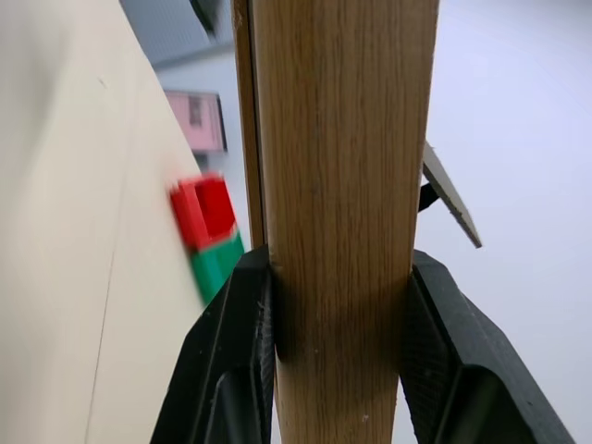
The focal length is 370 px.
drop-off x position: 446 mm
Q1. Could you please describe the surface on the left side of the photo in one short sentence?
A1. It is a smooth, cream-coloured surface with a thin line running along it.

Q2. What distance separates the spot at (455, 302) from the camera in inches? Answer in a sentence.
A2. The spot at (455, 302) appears at a camera distance of 2.7 inches.

Q3. How far are the spot at (388, 355) and the spot at (255, 387) from each other in inches? Answer in a sentence.
A3. The real-world distance between the spot at (388, 355) and the spot at (255, 387) is approximately 1.3 inches.

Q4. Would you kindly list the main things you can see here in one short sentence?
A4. I can see a wooden piece between dark gripper fingers, a red object, a green object and a pink object with a dark patch.

Q5. Under 6 inches from the camera, the point located at (342, 139)? (Y/N)
A5. Y

Q6. If you measured straight from the point located at (342, 139) to the spot at (94, 318) with a ruler, what would you get in inches? Answer in a sentence.
A6. The actual distance between the point located at (342, 139) and the spot at (94, 318) is close to 10.6 inches.

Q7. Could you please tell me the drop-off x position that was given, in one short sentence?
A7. The drop-off x position given is 446 mm.

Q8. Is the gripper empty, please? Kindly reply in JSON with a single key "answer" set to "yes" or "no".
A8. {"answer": "no"}

